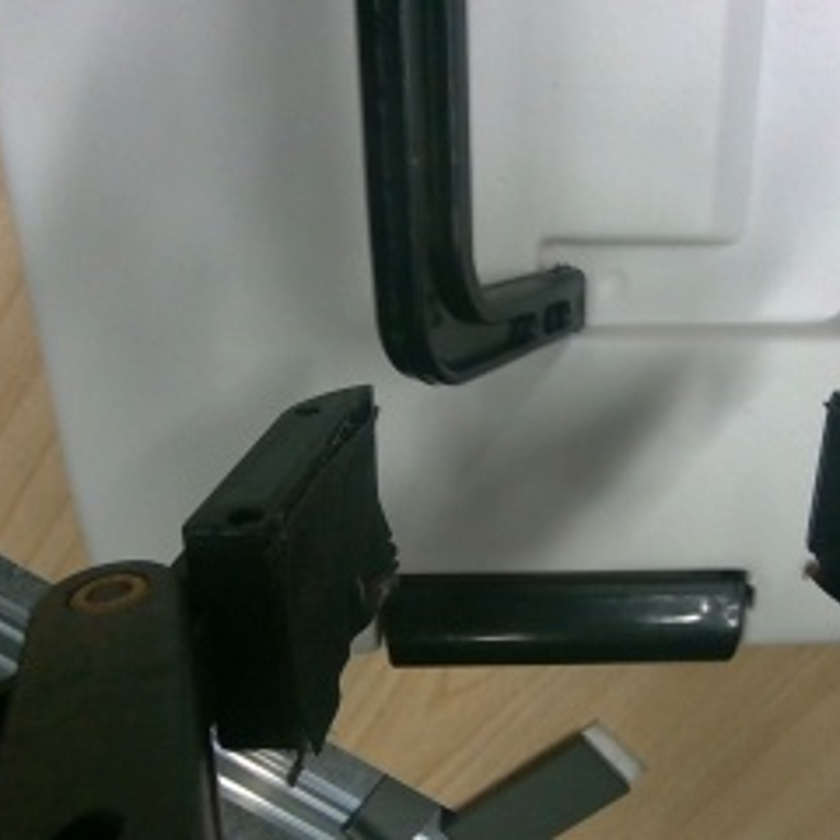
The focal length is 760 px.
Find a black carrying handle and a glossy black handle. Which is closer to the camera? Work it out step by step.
Black carrying handle: pixel (460, 323), depth ≈ 9.3 cm
Glossy black handle: pixel (596, 617), depth ≈ 13.9 cm
Compare the depths: 9.3 < 13.9
Closer to the camera: black carrying handle
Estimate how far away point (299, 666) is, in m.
0.072
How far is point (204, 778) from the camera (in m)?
0.053
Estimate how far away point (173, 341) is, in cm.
12.5
